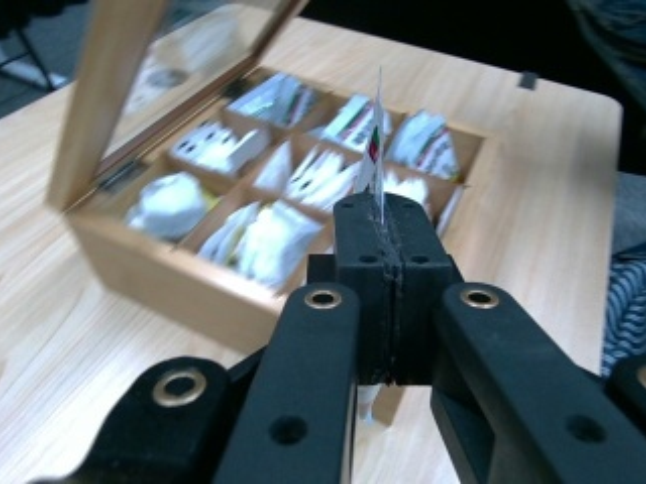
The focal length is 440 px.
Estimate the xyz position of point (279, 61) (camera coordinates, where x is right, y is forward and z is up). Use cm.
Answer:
(-5.6, 57.8, 23.7)

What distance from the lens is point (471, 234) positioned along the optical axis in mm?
373

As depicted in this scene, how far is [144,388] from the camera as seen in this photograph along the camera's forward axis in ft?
0.203

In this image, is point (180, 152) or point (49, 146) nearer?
point (180, 152)

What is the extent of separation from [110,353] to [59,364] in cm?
3.1

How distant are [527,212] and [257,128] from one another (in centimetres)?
25.3

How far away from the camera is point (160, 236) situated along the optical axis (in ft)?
0.905

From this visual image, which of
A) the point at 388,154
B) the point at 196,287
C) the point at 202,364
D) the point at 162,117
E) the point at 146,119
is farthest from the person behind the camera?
the point at 388,154

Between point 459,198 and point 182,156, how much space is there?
0.671 feet

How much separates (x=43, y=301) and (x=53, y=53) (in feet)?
6.293

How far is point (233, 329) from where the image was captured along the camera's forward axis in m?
0.270

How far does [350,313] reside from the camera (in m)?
0.074

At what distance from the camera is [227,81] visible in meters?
0.374

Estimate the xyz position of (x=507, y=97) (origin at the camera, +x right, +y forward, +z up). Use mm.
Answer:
(230, 532, 179)

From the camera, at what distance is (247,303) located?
239mm

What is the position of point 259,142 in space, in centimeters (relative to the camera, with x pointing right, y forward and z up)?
(-4.9, 34.3, 7.8)

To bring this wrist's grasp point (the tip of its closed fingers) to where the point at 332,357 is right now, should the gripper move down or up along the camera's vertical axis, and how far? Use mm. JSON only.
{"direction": "down", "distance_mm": 21}

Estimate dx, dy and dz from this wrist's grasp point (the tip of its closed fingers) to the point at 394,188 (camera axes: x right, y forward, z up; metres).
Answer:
(0.041, 0.202, 0.033)

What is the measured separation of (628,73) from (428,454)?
1.109 feet

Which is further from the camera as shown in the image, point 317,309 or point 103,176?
point 103,176

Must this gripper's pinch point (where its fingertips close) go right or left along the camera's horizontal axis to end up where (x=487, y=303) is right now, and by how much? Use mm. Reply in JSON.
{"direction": "right", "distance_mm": 20}

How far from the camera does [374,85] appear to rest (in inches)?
21.39

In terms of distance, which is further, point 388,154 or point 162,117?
point 388,154

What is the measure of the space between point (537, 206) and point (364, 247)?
0.363 m

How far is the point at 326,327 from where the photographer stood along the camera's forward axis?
0.071m

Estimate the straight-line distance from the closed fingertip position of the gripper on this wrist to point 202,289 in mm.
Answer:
168

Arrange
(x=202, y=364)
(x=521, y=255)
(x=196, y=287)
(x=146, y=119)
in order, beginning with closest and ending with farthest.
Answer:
(x=202, y=364) < (x=196, y=287) < (x=146, y=119) < (x=521, y=255)
